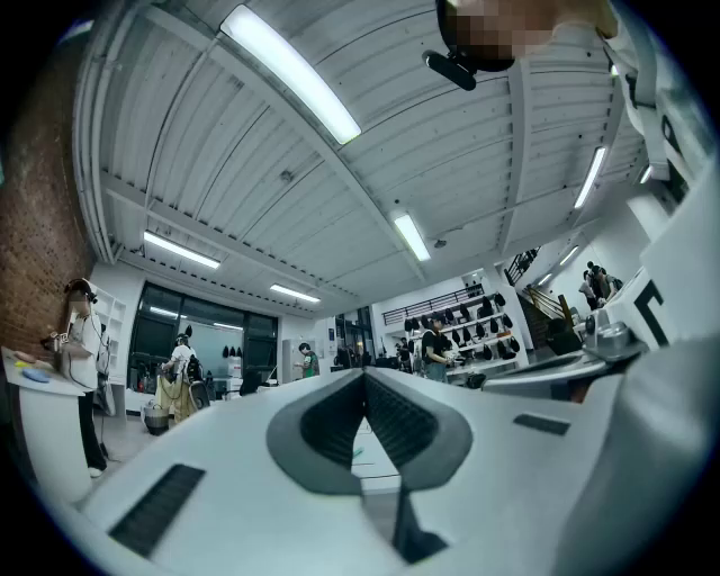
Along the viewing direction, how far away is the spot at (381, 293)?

4.49 metres

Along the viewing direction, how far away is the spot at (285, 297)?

4.31 metres

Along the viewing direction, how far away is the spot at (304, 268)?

3.20 metres

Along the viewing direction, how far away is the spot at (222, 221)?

1.85 metres

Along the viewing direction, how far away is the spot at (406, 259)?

3.01 metres

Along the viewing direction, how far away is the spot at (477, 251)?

3.30 metres

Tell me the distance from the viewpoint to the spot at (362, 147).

1.38 metres

